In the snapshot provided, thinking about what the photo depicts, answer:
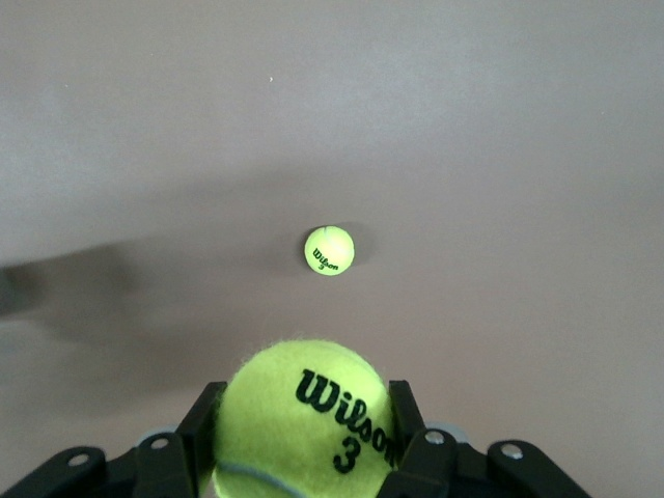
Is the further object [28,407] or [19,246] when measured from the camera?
[28,407]

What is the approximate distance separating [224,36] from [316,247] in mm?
293

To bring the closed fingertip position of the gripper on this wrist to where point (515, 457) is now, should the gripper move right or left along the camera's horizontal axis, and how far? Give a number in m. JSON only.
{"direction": "right", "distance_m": 0.056}

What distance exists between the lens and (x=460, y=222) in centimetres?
58.5

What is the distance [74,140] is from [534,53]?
62.5cm

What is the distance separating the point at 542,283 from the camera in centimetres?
61.5

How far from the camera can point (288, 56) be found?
51.6 centimetres

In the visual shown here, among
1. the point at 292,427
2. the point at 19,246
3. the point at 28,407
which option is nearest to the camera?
the point at 292,427

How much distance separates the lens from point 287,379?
123 mm

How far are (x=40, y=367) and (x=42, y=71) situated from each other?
1.432 ft

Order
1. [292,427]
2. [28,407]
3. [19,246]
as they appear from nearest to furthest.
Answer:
[292,427] → [19,246] → [28,407]

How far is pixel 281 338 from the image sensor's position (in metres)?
0.623

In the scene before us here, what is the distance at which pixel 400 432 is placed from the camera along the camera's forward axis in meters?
0.121

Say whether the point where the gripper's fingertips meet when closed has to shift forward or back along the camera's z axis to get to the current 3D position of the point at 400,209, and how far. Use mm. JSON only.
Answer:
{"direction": "forward", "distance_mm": 412}

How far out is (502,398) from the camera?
669mm

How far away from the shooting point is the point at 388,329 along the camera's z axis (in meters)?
0.626

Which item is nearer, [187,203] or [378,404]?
[378,404]

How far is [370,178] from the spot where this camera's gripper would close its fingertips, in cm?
43.4

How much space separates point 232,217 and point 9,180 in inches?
11.99

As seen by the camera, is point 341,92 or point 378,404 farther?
point 341,92

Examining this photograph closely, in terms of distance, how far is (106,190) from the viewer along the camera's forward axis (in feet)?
1.813

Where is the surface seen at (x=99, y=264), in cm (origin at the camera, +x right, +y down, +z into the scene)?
(-34.2, 1.9, 58.0)

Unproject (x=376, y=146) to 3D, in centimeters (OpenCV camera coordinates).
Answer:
(5.7, -14.3, 55.1)

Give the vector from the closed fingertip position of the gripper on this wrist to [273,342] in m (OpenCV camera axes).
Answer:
(-0.084, 0.083, 0.460)

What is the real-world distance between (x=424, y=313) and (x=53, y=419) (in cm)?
62.4

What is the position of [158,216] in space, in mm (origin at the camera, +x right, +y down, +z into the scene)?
(-249, -49, 565)

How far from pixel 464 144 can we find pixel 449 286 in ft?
0.688
